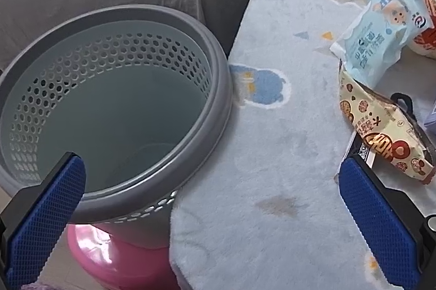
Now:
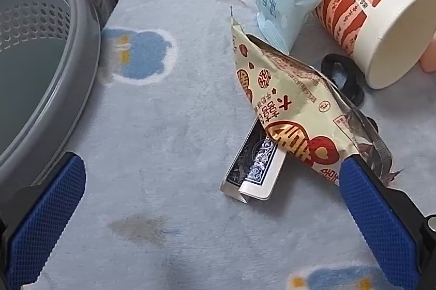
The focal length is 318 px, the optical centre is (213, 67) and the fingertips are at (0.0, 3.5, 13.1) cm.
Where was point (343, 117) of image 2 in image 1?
[412, 129]
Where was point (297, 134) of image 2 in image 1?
[384, 140]
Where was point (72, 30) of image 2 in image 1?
[214, 65]
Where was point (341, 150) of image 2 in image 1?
[412, 148]
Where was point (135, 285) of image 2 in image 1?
[277, 243]
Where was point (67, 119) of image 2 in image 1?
[217, 130]
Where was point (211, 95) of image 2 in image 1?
[319, 118]
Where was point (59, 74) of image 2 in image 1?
[212, 97]
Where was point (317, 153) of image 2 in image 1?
[397, 151]
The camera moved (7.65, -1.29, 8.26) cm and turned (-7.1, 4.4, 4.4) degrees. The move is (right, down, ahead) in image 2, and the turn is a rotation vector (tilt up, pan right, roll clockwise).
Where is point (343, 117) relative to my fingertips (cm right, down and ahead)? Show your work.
Match in image 1: (412, 129)
Lens distortion: too large to triangulate
Depth by eye ~ 13.6 cm
Right of the camera ~ 6.0 cm
Down from the camera ~ 2.3 cm
From the fingertips = (right, down, depth) - fingertips = (6.0, 2.3, 13.6) - (0.0, 3.5, 13.1) = (6.0, -1.2, 0.5) cm
Between the fingers? no
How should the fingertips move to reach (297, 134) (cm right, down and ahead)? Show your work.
Match in image 1: (384, 140)
Lens distortion: too large to triangulate
Depth by eye ~ 14.4 cm
Right of the camera ~ 4.0 cm
Down from the camera ~ 3.2 cm
From the fingertips = (right, down, depth) - fingertips = (4.0, 3.2, 14.4) - (0.0, 3.5, 13.1) = (4.0, -0.3, 1.3) cm
Between the fingers? maybe
